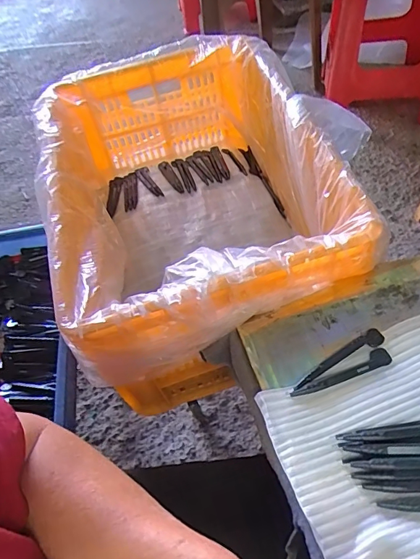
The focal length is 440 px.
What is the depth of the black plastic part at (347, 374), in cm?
39.3
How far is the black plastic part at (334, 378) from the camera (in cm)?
40.4
